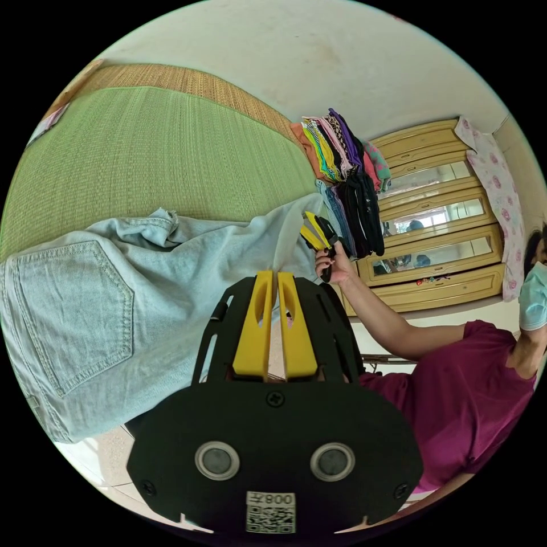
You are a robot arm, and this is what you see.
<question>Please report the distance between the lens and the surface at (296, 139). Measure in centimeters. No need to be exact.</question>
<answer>Maybe 95 centimeters.</answer>
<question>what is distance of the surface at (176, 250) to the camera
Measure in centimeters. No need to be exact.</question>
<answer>That's 28 centimeters.</answer>
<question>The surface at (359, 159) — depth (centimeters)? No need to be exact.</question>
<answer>Looks like 88 centimeters.</answer>
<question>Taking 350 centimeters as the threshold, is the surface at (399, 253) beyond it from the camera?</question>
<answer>No.</answer>
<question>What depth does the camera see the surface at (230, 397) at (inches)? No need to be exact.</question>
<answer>About 2 inches.</answer>
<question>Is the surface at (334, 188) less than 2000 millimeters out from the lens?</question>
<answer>Yes.</answer>
